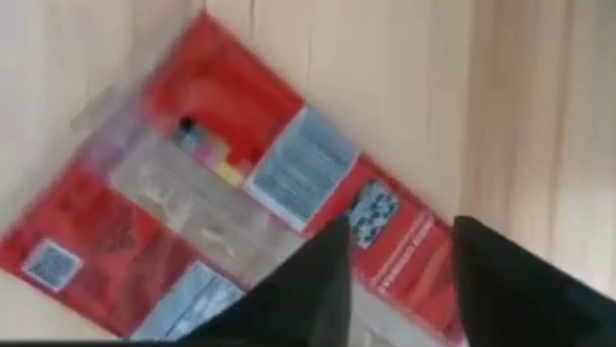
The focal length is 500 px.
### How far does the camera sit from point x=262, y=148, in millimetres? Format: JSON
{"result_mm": 195}

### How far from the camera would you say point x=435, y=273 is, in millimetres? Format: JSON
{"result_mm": 219}

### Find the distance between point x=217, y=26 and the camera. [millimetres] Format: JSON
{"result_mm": 186}

